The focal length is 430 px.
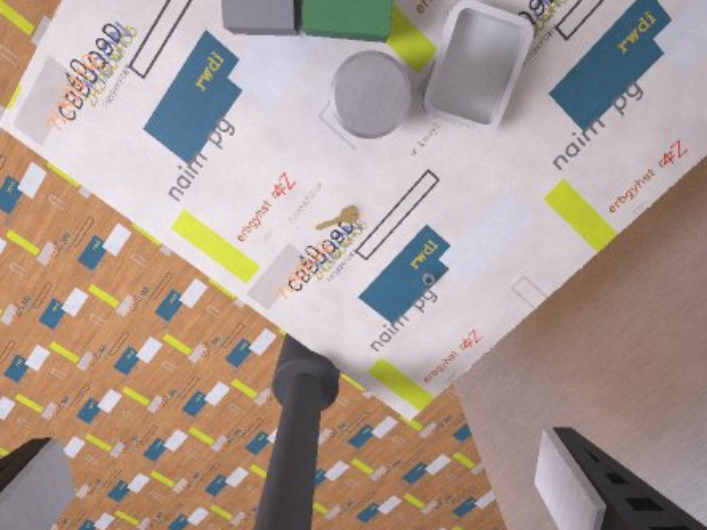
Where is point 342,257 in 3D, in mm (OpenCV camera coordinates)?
(-14, -8, 521)

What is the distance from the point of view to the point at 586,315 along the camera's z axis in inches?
28.63

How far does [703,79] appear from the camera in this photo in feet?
1.50

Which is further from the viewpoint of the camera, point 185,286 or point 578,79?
point 185,286

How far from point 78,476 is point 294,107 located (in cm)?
205.6

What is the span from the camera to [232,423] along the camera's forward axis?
67.49 inches

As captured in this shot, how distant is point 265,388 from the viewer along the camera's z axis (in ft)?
5.44

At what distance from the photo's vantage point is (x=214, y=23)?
1.437 ft

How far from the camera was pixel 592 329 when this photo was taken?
27.37 inches

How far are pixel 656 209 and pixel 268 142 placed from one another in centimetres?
69.0

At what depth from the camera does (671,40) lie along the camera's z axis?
1.461 feet

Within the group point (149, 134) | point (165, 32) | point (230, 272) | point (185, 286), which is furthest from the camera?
point (185, 286)

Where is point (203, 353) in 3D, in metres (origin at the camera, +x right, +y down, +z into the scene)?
(-0.568, 0.338, 1.604)

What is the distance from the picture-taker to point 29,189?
139.6 cm

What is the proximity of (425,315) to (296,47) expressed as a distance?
0.34m

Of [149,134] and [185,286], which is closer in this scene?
[149,134]

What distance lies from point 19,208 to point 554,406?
1658 millimetres
